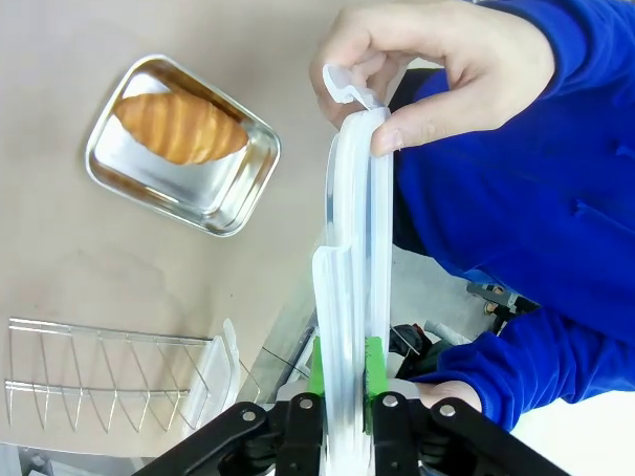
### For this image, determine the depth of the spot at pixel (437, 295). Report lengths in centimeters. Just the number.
292.2

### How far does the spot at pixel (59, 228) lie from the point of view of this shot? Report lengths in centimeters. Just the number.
32.2

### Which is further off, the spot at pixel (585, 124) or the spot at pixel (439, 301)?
spot at pixel (439, 301)

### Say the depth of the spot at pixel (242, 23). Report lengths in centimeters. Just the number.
37.3

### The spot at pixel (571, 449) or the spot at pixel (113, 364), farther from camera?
spot at pixel (571, 449)

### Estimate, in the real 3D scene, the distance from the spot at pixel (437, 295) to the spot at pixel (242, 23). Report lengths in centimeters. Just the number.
284.2

